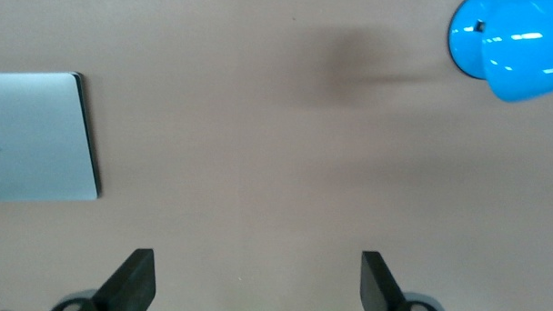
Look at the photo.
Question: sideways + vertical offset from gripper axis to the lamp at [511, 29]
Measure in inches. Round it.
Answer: 9 inches to the right; 5 inches up

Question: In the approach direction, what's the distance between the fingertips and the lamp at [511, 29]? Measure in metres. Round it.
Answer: 0.16 metres

